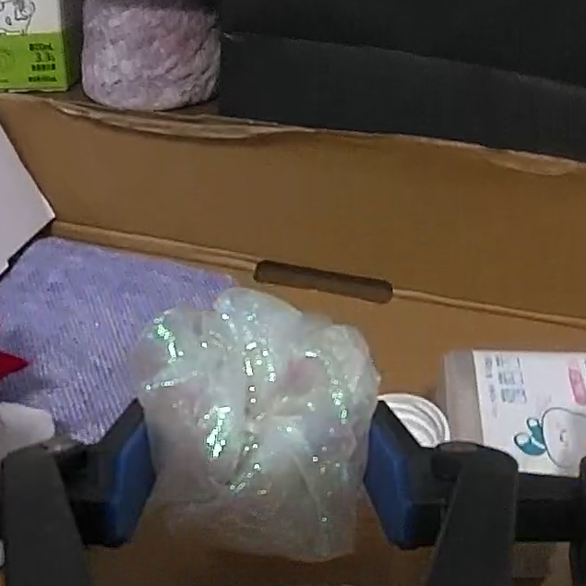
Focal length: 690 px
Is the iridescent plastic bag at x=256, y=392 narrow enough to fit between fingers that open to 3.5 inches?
yes
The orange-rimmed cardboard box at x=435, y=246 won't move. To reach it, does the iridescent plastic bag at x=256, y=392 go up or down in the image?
up
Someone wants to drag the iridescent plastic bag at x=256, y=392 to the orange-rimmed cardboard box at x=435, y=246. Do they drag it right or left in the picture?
right
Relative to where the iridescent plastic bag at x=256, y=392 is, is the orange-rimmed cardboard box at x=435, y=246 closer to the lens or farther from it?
farther
